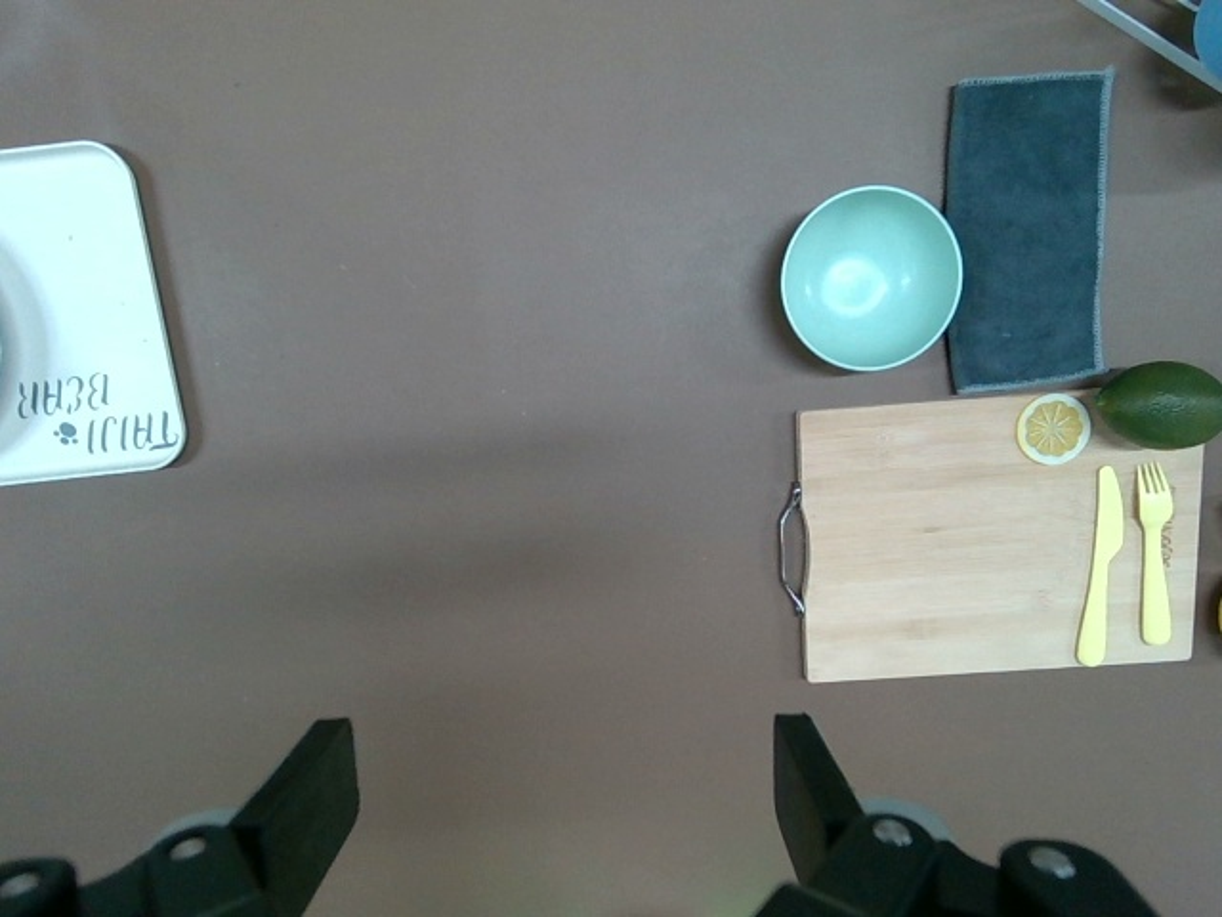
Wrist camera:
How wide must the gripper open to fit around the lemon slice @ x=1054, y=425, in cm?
approximately 5.8 centimeters
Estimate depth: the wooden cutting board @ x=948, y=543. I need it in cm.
approximately 61.5 centimeters
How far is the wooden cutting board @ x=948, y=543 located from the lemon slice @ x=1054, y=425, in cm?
approximately 12.7 centimeters
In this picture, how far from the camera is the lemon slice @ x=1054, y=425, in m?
approximately 0.593 meters
